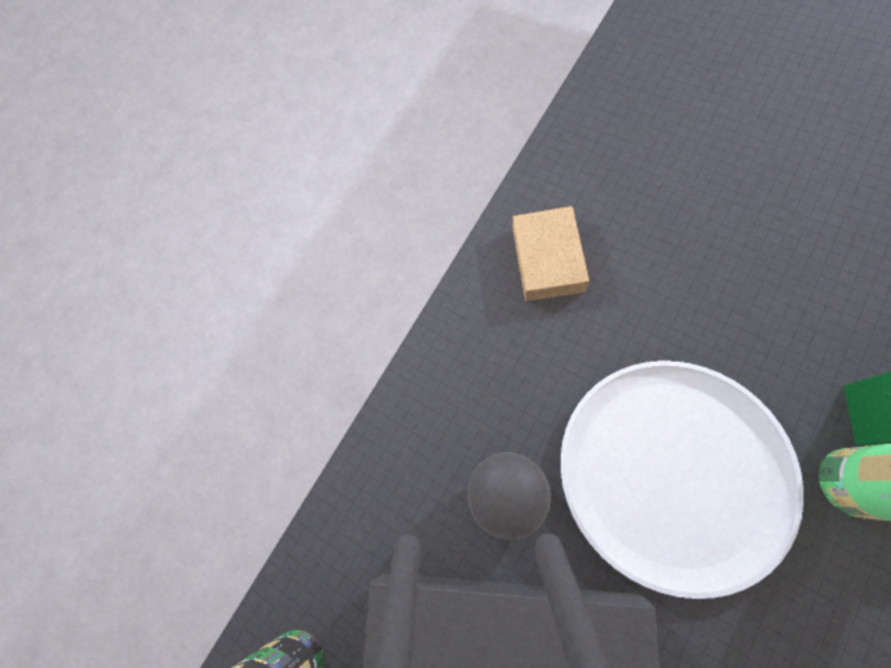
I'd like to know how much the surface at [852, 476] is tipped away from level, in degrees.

about 90 deg

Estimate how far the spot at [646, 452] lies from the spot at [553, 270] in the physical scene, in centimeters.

about 18.2 cm

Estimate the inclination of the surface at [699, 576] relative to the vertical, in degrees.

about 69 deg

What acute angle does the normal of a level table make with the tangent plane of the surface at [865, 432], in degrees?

about 0 deg

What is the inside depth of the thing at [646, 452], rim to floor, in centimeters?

about 1.0 cm

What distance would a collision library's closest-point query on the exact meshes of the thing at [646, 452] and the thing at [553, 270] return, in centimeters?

about 8.5 cm

